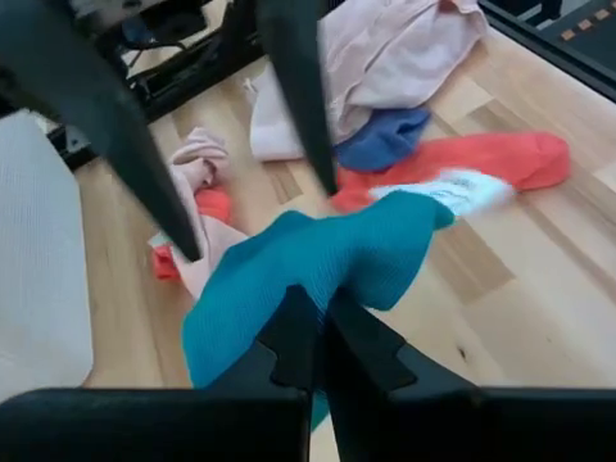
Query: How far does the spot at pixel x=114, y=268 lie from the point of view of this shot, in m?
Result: 0.383 m
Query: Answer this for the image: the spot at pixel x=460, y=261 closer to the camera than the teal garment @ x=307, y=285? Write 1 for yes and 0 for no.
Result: 0
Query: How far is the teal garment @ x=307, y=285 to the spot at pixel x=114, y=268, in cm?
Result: 33.4 cm
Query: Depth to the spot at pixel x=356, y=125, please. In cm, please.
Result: 37.3 cm
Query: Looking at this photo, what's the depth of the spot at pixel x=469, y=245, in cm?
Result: 29.6 cm
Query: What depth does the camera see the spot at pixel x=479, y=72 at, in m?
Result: 0.374 m
